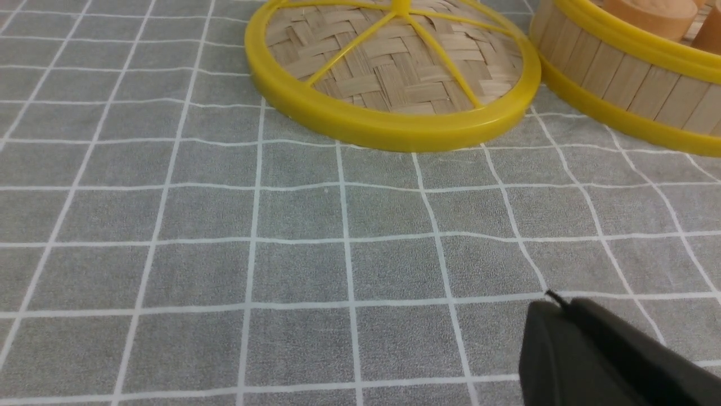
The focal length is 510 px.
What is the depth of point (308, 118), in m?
0.314
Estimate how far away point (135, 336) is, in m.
0.207
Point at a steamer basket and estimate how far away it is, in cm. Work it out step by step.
Location: (401, 75)
Edges: (252, 75), (540, 75)
Apparent span = 540 − 252 = 288 px
Physical span ≈ 20.0 cm
Distance = focal length × physical span / apparent span = 510 × 20.0 / 288 = 35.4 cm
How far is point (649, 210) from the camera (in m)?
0.298
